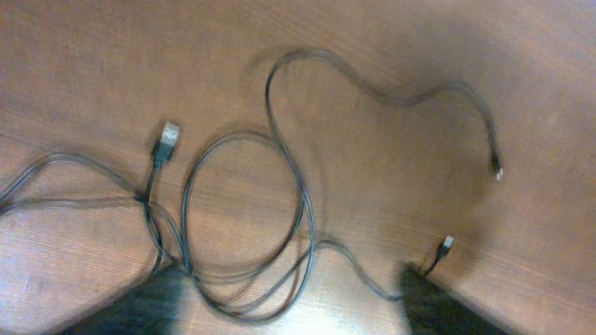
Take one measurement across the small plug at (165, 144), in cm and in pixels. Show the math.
Real size ≈ 3.6 cm
Opposite edges: (156, 164), (175, 125)
Size in the image = √((175 - 156)² + (164 - 125)²) = 43 px
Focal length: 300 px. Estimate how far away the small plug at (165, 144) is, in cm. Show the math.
Distance from the camera = focal length × real size / size in the image = 300 × 3.6 / 43 = 25.1 cm
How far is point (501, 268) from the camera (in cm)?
36.8
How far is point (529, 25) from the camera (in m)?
0.368
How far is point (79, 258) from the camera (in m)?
0.237
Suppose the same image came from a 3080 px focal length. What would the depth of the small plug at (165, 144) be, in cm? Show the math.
Distance from the camera = focal length × real size / size in the image = 3080 × 3.6 / 43 = 257.9 cm
